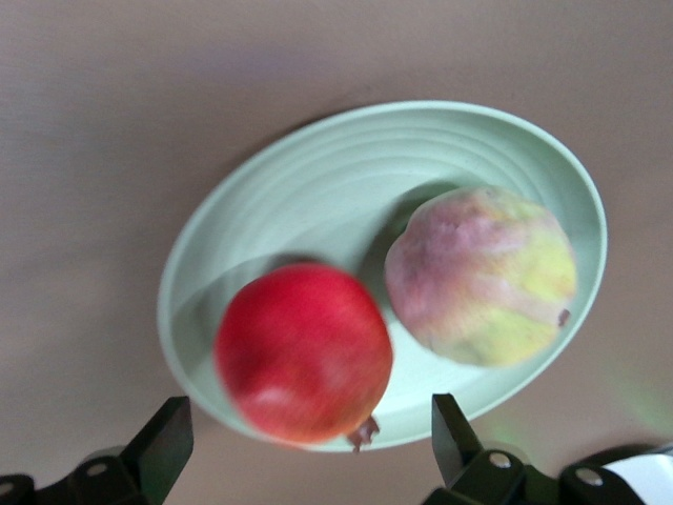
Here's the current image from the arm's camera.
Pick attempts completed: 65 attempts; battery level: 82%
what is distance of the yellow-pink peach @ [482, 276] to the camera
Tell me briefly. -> 15 centimetres from the camera.
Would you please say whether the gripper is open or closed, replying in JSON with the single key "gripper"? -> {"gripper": "open"}
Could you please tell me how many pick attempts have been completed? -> 65 pick attempts have been completed.
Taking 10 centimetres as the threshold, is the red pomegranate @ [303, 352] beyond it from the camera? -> Yep
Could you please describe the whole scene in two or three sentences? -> A pale green oval plate sits on a plain brownish surface, holding a red pomegranate and a rounded fruit with mottled yellow and purplish-pink skin. Two black gripper jaws reach in from the bottom edge of the photo.
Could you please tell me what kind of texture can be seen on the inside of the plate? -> The inside of the plate has curved, concentric ridges.
